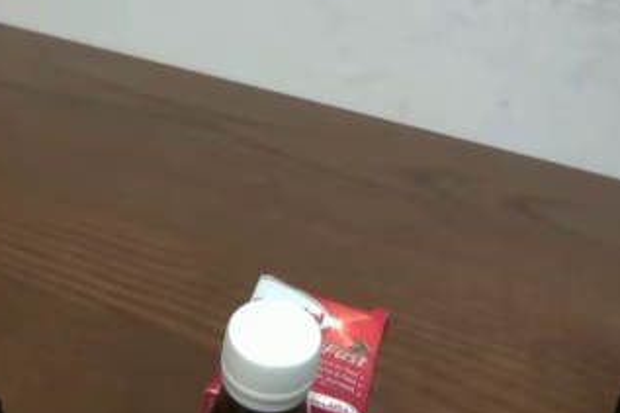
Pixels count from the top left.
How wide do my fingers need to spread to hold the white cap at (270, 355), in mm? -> about 28 mm
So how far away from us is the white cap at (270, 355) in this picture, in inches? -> about 7.3 in
